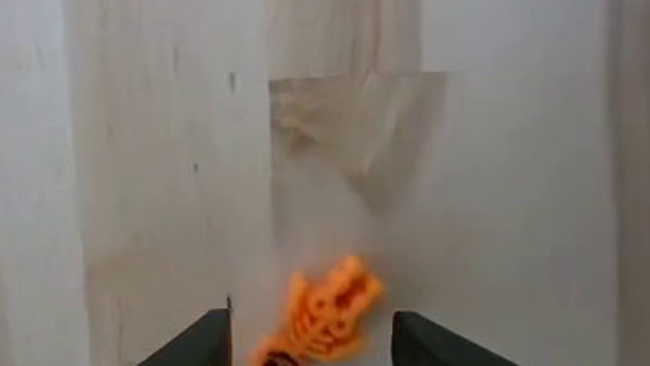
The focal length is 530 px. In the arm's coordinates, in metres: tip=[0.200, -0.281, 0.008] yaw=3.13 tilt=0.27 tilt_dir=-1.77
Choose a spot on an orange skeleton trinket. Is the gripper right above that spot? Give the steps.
Orange skeleton trinket: at (315, 325)
Going straight down, the gripper lands at: (312, 330)
Gap right in the picture ≈ 0.000 m
Gap up in the picture ≈ 0.001 m
Picture right, in the arm's axes = (cos(yaw), sin(yaw)) = (cos(3.13), sin(3.13)) = (-1.000, 0.012)
Picture up, in the arm's axes = (-sin(yaw), cos(yaw)) = (-0.012, -1.000)
Move = gap right × picture right + gap up × picture up = 0.000 × (-1.000, 0.012) + 0.001 × (-0.012, -1.000) = (0.000, -0.001) m
New position = tip + move = (0.200, -0.281) + (0.000, -0.001) = (0.200, -0.282) m
Distance to move = √(0.000² + (-0.001)²) = 0.001 m
Lined up (within 0.02 m)? 0.001 < 0.02, so yes
